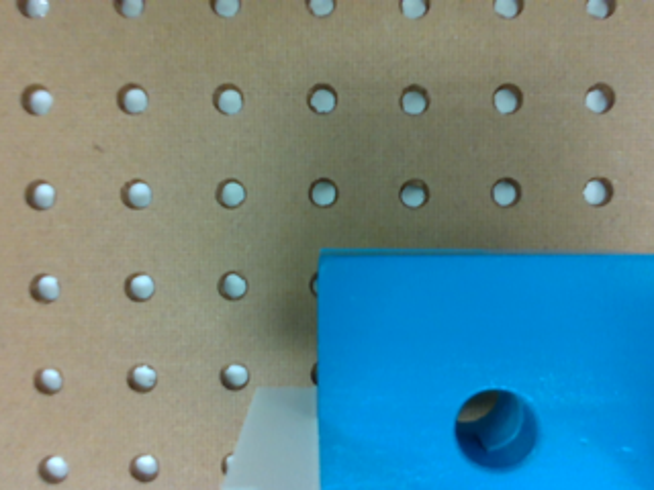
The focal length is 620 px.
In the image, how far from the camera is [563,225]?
0.17m

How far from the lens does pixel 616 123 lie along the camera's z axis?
6.82 inches

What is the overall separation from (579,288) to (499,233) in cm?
5.8

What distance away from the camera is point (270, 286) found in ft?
0.57

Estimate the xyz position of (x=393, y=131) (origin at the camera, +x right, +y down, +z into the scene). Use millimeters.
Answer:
(18, -31, 171)

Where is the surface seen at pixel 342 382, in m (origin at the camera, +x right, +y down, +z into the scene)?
(0.003, 0.027, 0.119)

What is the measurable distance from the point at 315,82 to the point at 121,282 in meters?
0.08

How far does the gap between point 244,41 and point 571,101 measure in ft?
0.30

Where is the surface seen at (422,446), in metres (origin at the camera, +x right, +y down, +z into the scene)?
(0.018, 0.039, 0.120)

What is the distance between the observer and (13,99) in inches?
6.60

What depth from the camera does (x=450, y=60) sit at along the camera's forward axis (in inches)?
6.71

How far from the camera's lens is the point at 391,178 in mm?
172

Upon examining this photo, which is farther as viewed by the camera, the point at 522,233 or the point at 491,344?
the point at 522,233

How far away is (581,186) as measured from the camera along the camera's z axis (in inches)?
6.85

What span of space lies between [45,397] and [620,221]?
0.17m

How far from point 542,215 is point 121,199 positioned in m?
0.12

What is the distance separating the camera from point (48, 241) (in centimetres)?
17.0

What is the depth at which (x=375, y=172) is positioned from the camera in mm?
172

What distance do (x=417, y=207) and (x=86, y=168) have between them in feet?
0.30

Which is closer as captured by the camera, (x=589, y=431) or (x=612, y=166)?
(x=589, y=431)

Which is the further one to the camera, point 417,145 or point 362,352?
point 417,145
